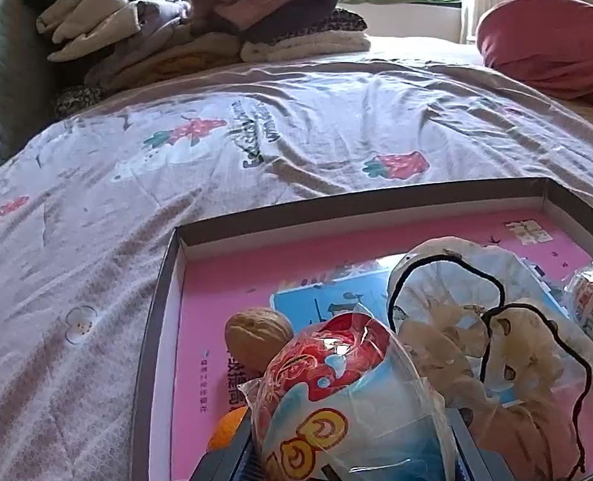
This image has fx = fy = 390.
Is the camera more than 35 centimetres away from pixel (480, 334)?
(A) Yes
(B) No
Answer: B
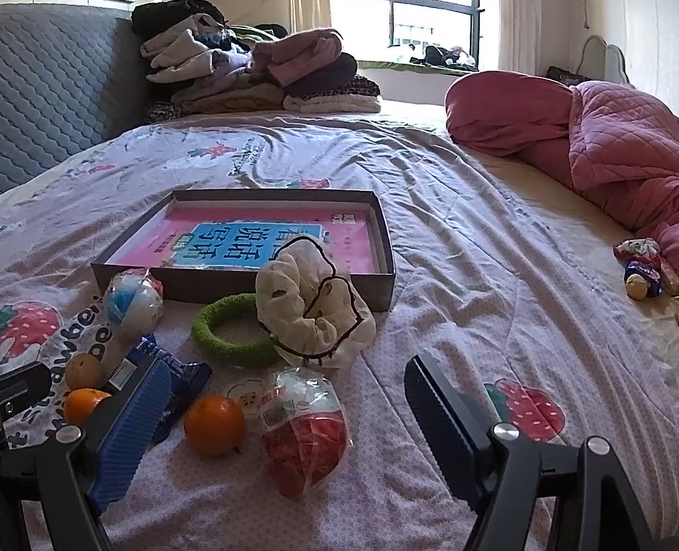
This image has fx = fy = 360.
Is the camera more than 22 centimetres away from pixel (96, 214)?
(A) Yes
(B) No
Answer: A
